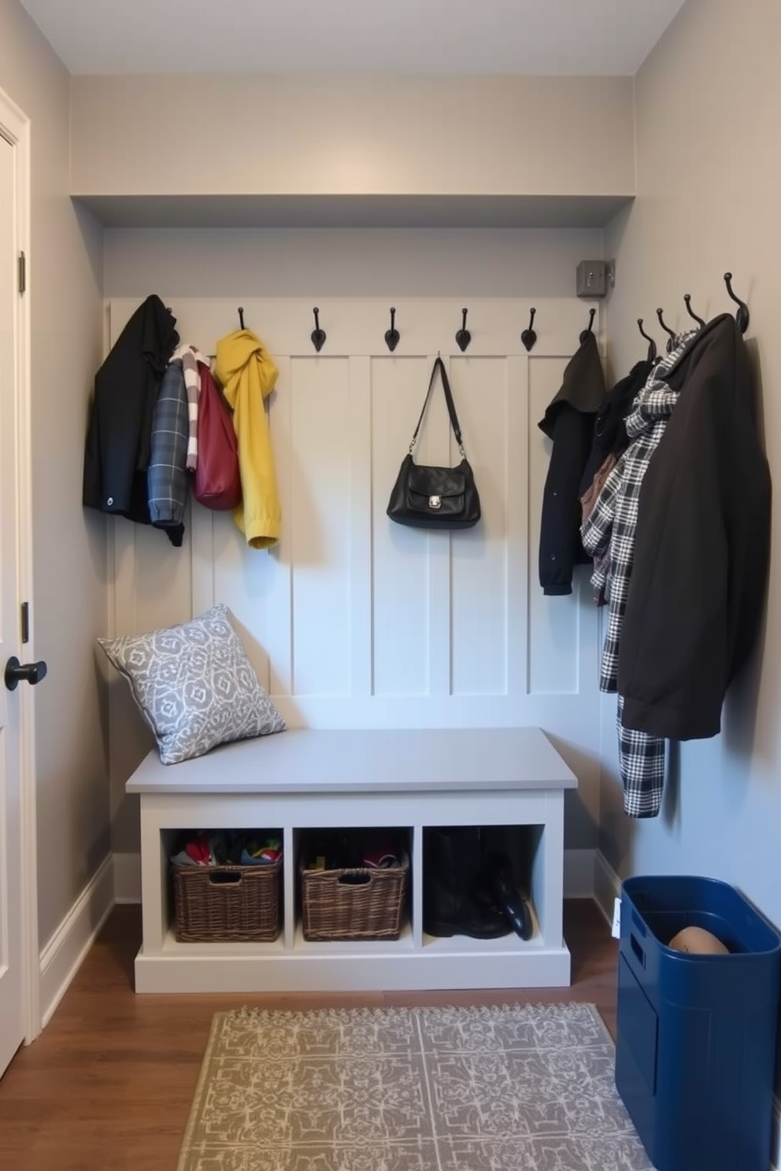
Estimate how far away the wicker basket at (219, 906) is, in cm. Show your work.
Opposite edges: (172, 901), (282, 901)
Physical size ~ 30.4 cm
Size in pixels = 282 - 172 = 110 px
Focal length ~ 820 px
Depth = focal length * physical size / size in pixels = 820 * 30.4 / 110 = 226.6 cm
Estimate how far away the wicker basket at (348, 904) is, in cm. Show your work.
Opposite edges: (301, 899), (406, 899)
Physical size ~ 29.4 cm
Size in pixels = 406 - 301 = 105 px
Depth = focal length * physical size / size in pixels = 820 * 29.4 / 105 = 229.6 cm
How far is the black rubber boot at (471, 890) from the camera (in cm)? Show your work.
Opposite edges: (469, 826), (469, 937)
Physical size ~ 31.8 cm
Size in pixels = 937 - 826 = 111 px
Depth = focal length * physical size / size in pixels = 820 * 31.8 / 111 = 234.9 cm
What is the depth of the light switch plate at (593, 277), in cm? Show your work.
Opposite edges: (591, 260), (591, 299)
Physical size ~ 12.3 cm
Size in pixels = 299 - 260 = 39 px
Depth = focal length * physical size / size in pixels = 820 * 12.3 / 39 = 258.6 cm
